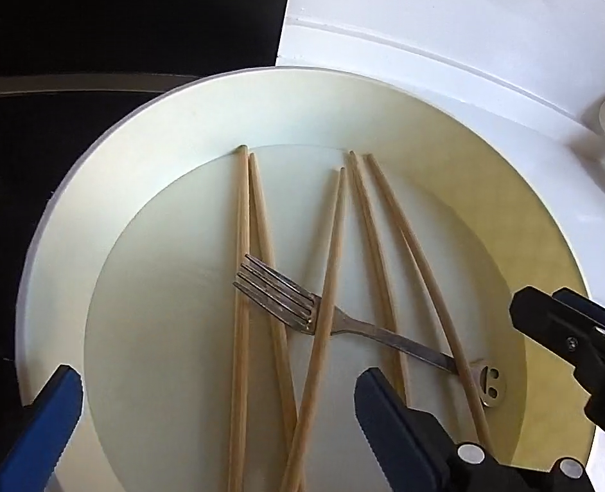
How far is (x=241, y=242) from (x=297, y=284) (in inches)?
1.48

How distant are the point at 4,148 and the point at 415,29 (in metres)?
0.401

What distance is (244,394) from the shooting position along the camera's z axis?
168mm

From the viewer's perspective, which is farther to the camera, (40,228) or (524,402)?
(524,402)

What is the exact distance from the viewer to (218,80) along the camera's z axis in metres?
0.199

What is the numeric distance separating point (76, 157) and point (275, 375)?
0.680ft

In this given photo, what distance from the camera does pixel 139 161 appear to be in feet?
0.619

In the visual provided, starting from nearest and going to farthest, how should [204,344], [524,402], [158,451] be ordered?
[158,451]
[204,344]
[524,402]

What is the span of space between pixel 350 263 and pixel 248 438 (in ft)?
0.365

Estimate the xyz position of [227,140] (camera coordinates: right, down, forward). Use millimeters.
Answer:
(-45, -65, 235)

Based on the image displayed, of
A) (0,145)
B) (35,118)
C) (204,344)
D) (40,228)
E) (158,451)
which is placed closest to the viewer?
(40,228)

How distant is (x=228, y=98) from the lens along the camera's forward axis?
212 millimetres

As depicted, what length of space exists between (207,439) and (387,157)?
8.40 inches

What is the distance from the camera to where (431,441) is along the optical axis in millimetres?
77

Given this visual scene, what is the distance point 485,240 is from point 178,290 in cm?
21.0

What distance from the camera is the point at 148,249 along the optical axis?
19.7 cm

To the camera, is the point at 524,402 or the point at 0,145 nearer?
the point at 524,402

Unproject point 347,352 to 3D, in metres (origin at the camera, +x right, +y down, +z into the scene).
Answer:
(0.024, 0.054, 0.197)

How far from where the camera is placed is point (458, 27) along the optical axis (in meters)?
0.353

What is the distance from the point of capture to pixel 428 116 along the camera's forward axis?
24.2 centimetres

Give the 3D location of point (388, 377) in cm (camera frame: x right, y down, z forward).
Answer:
(4.7, 6.7, 19.6)

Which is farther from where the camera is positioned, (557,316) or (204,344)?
(204,344)

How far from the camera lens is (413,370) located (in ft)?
0.657
